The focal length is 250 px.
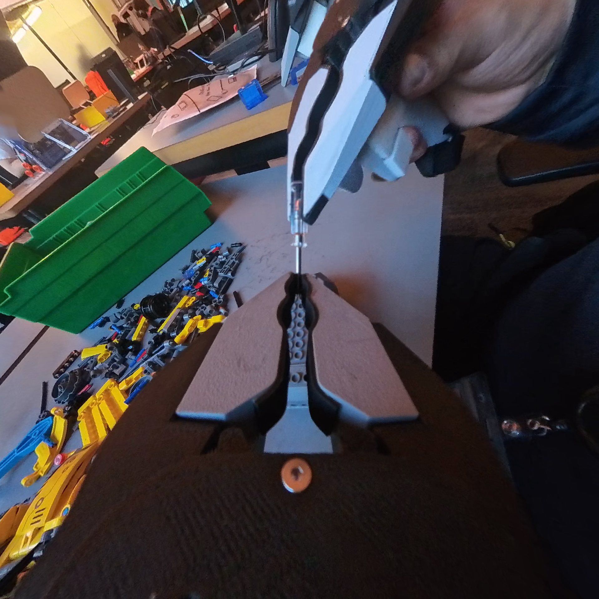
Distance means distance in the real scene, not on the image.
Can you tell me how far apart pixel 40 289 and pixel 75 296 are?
1.40 inches

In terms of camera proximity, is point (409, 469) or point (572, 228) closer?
point (409, 469)

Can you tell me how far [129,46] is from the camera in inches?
153.97

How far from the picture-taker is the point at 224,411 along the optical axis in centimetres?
6.5

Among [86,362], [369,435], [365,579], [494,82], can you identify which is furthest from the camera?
[86,362]

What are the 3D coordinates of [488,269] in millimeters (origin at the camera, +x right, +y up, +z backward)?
(203, 33, -269)

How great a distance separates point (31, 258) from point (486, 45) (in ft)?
2.072

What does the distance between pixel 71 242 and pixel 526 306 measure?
46.8cm

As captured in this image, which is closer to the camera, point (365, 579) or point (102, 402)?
point (365, 579)

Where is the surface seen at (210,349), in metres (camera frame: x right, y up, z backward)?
(-0.029, -0.017, -0.083)

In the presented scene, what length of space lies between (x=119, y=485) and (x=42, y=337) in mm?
535

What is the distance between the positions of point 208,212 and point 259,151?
149 mm

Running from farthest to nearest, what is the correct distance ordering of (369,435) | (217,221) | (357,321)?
(217,221), (357,321), (369,435)

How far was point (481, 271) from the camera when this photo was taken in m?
0.270

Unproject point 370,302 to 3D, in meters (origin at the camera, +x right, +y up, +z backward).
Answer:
(0.061, -0.003, -0.216)

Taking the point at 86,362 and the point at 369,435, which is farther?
the point at 86,362

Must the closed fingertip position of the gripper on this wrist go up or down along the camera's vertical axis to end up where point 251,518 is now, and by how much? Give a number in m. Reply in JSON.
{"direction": "down", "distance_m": 0.053}

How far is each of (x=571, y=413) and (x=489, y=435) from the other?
0.044 metres

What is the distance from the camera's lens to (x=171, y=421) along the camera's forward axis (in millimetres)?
63

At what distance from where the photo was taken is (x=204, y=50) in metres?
3.011

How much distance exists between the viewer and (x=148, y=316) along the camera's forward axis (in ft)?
0.987

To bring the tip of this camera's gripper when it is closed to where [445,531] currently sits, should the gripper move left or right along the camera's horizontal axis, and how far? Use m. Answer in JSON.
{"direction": "right", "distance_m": 0.025}

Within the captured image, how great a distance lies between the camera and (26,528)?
0.152 metres

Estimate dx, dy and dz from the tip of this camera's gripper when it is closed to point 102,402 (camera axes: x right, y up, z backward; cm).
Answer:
(-20.5, -12.3, -11.0)

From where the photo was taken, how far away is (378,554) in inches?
1.59

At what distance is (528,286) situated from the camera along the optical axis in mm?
209

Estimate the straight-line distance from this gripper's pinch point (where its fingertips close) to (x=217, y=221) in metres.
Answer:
0.306
